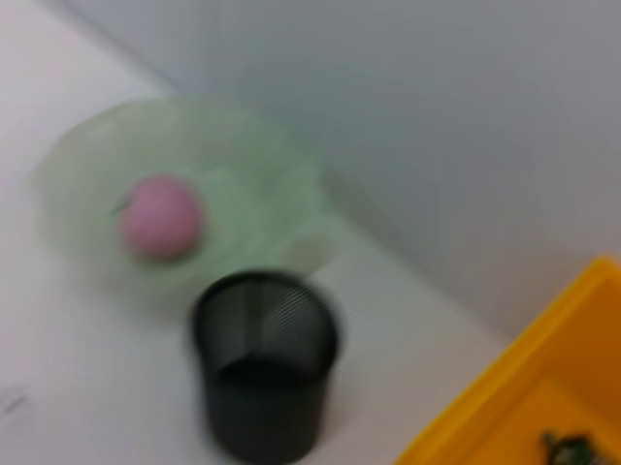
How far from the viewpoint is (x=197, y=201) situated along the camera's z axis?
1.581 feet

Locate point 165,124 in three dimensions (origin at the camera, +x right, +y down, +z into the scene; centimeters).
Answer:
(-13.2, -9.6, 51.4)

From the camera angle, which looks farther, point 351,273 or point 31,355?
point 351,273

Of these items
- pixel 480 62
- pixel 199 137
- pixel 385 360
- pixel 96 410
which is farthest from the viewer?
pixel 199 137

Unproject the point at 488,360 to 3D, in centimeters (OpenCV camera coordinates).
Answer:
(12.9, 9.6, 44.5)

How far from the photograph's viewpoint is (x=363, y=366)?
0.428m

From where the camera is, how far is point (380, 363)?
0.431 meters

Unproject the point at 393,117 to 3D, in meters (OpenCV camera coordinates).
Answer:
(0.051, -0.078, 0.396)

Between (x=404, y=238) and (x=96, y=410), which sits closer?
(x=96, y=410)

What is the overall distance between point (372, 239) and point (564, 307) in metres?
0.174

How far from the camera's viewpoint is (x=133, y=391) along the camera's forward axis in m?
0.392

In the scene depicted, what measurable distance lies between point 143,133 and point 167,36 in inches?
3.67

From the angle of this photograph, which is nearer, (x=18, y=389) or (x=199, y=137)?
(x=18, y=389)

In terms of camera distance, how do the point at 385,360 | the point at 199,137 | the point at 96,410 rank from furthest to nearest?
the point at 199,137
the point at 385,360
the point at 96,410

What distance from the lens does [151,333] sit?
0.424m

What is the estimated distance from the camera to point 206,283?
1.370ft

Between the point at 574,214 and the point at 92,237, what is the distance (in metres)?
0.339

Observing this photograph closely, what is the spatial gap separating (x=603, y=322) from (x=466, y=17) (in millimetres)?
213

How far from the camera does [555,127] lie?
0.329m

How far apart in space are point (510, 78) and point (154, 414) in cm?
30.0

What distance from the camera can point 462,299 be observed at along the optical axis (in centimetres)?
46.1

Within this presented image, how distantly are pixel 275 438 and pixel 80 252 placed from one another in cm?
21.3

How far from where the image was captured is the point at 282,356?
0.402 metres
